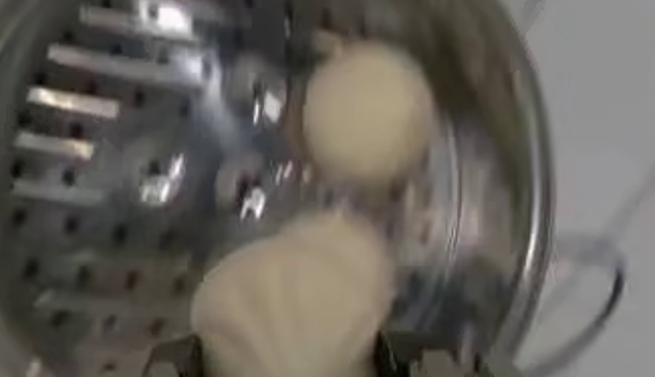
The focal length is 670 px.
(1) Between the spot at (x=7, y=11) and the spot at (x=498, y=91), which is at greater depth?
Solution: The spot at (x=498, y=91).
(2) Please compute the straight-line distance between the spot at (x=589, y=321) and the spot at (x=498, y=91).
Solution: ~30.6 cm.
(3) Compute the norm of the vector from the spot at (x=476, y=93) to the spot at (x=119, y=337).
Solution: ~24.1 cm.
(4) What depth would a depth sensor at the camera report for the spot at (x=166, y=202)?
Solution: ~34.6 cm.
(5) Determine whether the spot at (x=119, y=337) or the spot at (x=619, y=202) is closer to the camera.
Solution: The spot at (x=119, y=337).
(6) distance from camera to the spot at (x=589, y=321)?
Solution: ~60.0 cm.
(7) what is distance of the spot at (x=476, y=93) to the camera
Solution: ~39.5 cm.
